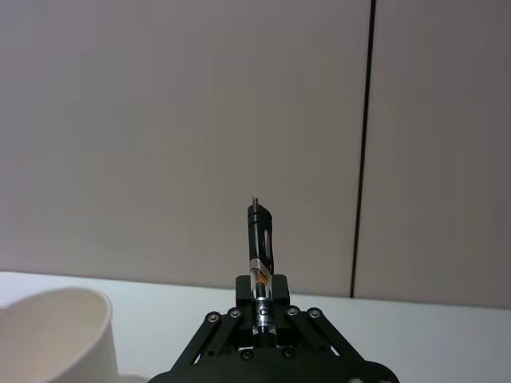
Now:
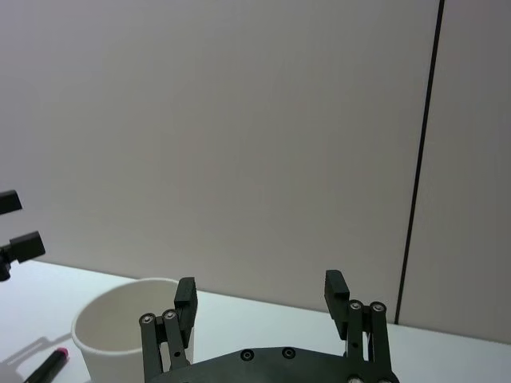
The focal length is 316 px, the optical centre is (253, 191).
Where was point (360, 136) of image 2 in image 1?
[300, 97]
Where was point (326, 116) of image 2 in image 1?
[261, 76]
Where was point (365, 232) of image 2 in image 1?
[314, 205]
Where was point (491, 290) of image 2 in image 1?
[444, 254]
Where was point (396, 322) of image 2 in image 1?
[352, 296]
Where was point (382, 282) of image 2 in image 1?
[337, 256]
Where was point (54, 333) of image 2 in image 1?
out of view
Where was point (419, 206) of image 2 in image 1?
[369, 172]
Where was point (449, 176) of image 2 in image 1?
[398, 138]
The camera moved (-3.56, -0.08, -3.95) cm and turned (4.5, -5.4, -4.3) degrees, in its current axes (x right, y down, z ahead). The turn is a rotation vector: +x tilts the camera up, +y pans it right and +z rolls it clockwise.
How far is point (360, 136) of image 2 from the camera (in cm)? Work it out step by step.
In image 1: (300, 97)
Lens distortion: small
Without the rotation = (300, 97) rotated by (-4.5, 5.4, 4.3) degrees = (336, 127)
Disparity in x = 336 - 360 = -24 px
Pixels from centre = 336 - 253 = 83 px
Depth = (focal length * move right - pixels from centre * move ahead) / disparity = (316 * (-3.56) - 83 * (-3.95)) / (-24) = (-1124.96 - (-327.85)) / (-24) = -797.11 / (-24) = 33.2 cm
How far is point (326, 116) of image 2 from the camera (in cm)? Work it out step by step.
In image 1: (261, 76)
Lens distortion: small
Without the rotation = (261, 76) rotated by (-4.5, 5.4, 4.3) degrees = (298, 105)
Disparity in x = 298 - 326 = -28 px
Pixels from centre = 298 - 253 = 45 px
Depth = (focal length * move right - pixels from centre * move ahead) / disparity = (316 * (-3.56) - 45 * (-3.95)) / (-28) = (-1124.96 - (-177.75)) / (-28) = -947.21 / (-28) = 33.8 cm
